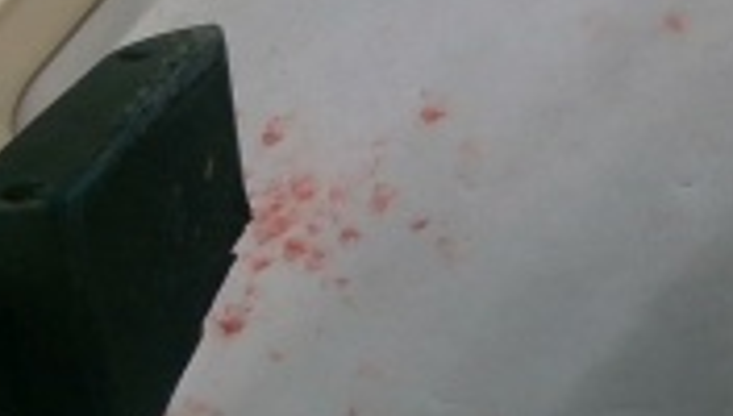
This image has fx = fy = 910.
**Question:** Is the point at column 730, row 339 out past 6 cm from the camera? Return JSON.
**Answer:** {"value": true}

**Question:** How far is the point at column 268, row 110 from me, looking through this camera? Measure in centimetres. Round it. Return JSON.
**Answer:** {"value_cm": 18}

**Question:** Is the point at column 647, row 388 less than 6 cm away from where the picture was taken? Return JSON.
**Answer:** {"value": false}

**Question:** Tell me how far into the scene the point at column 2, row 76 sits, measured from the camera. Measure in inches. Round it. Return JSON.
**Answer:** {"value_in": 8}

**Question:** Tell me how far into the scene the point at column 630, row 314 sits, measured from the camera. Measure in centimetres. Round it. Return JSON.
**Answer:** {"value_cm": 13}

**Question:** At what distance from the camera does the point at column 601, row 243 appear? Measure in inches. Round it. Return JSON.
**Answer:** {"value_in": 6}

